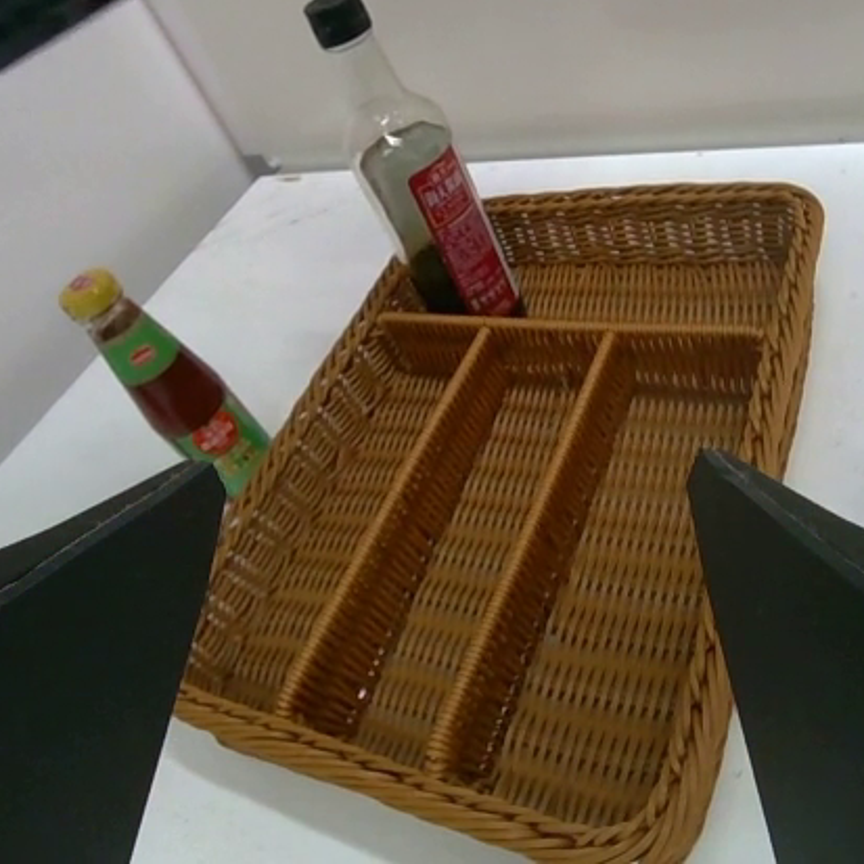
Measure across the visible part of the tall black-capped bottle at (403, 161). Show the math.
True size ≈ 5.9 cm
Endpoints: (361, 181), (451, 141)
Size in pixels = √((451 - 361)² + (181 - 141)²) = 98 px
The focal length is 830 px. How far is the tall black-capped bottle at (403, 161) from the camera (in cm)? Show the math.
Depth = focal length × true size / size in pixels = 830 × 5.9 / 98 = 50.0 cm
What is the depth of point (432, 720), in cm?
40.0
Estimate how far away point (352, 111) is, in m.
0.48
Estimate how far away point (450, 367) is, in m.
0.56
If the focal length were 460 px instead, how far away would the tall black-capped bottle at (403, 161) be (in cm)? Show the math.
Depth = focal length × true size / size in pixels = 460 × 5.9 / 98 = 27.7 cm
